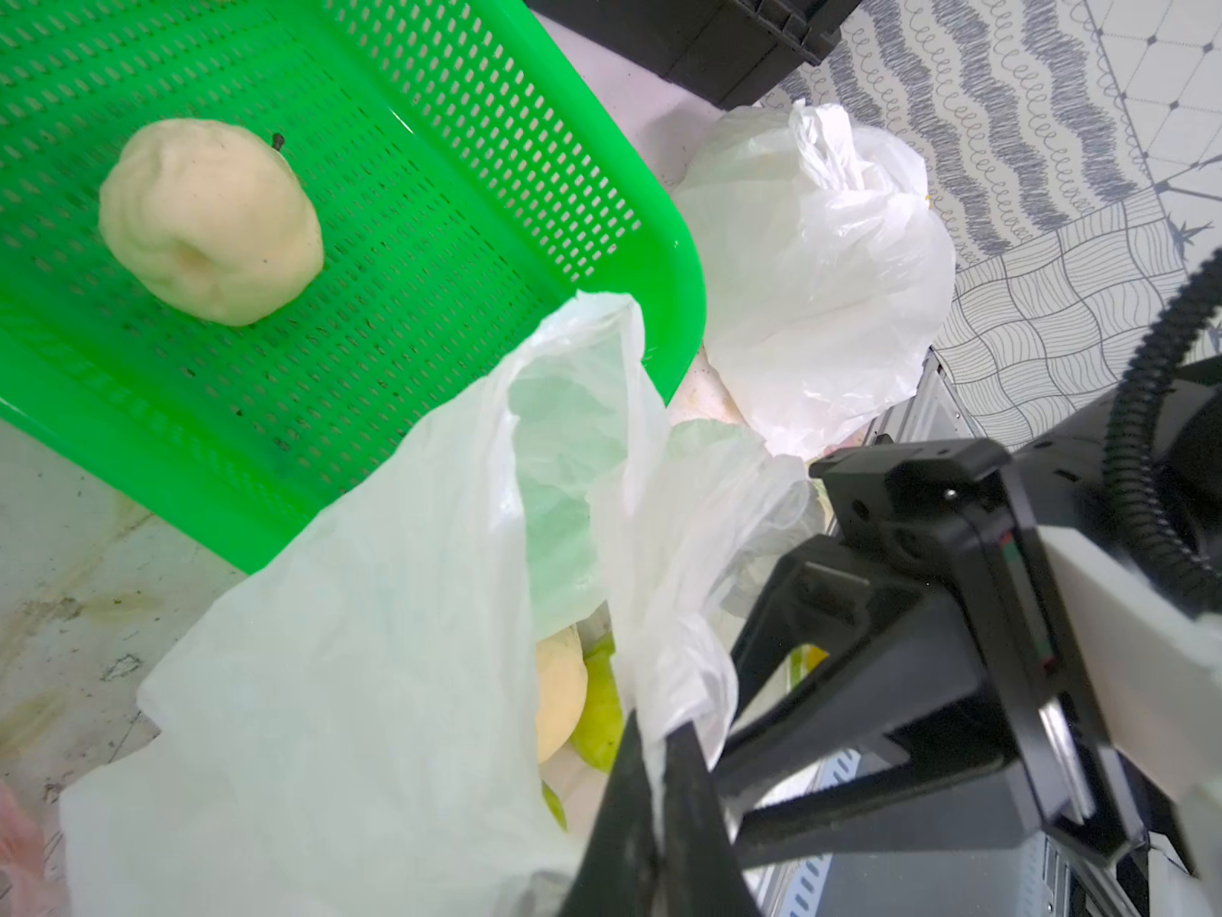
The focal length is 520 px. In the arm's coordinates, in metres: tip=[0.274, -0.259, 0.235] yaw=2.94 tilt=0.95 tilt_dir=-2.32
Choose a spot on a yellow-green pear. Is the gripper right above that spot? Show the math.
Yellow-green pear: pixel (602, 707)
Where the gripper would land: (407, 662)
Gap right in the picture ≈ 0.087 m
Gap up in the picture ≈ -0.022 m
Picture right, in the arm's axes = (cos(yaw), sin(yaw)) = (cos(2.94), sin(2.94)) = (-0.980, 0.200)
Picture up, in the arm's axes = (-sin(yaw), cos(yaw)) = (-0.200, -0.980)
Move = gap right × picture right + gap up × picture up = 0.087 × (-0.980, 0.200) + (-0.022) × (-0.200, -0.980) = (-0.081, 0.039) m
New position = tip + move = (0.274, -0.259) + (-0.081, 0.039) = (0.193, -0.220) m
Length of the move = √((-0.081)² + 0.039²) = 0.090 m
Lined up (within 0.02 m)? 0.090 ≥ 0.02, so no
